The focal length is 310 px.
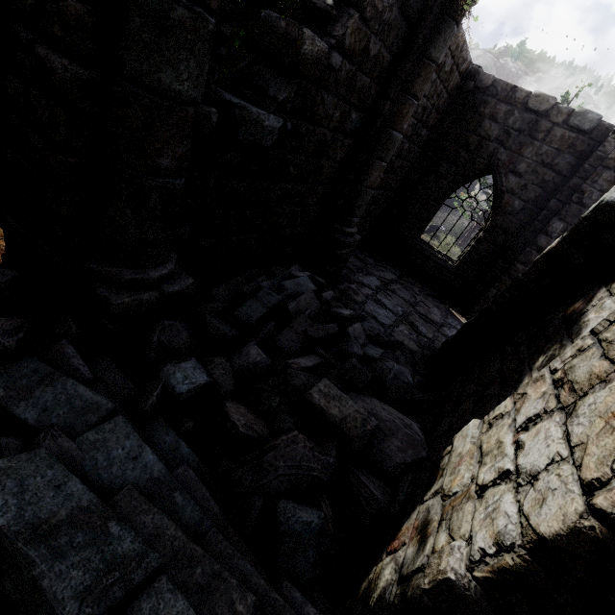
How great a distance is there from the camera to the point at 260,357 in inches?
150

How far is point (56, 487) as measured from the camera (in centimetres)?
172

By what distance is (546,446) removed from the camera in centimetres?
158

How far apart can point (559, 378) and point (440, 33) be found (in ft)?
21.3

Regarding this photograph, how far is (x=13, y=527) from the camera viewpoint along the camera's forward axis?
1.44m

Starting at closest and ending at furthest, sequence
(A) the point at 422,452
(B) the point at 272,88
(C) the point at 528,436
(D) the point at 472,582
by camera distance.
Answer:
(D) the point at 472,582 → (C) the point at 528,436 → (A) the point at 422,452 → (B) the point at 272,88

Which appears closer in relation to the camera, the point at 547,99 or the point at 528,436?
the point at 528,436

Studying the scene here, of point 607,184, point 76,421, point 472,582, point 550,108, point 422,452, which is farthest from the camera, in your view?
point 550,108

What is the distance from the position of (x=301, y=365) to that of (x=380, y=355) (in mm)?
1922

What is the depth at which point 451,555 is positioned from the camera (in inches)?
62.4

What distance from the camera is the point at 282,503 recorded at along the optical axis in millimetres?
2568

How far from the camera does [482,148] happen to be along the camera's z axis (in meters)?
9.29

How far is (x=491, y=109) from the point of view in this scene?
8945mm

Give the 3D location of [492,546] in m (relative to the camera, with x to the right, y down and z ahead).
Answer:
(0.86, 1.10, 1.42)

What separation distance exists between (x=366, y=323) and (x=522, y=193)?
6.52 meters

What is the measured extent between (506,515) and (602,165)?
1011cm

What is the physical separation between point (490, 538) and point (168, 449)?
2547 millimetres

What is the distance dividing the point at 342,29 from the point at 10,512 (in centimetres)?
580

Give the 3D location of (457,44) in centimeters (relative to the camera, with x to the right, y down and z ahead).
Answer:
(352, -614, 719)

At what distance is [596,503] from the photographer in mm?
1125

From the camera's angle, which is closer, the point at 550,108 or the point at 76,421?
the point at 76,421

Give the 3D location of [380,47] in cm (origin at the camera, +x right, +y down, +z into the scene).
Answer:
(118, -423, 501)
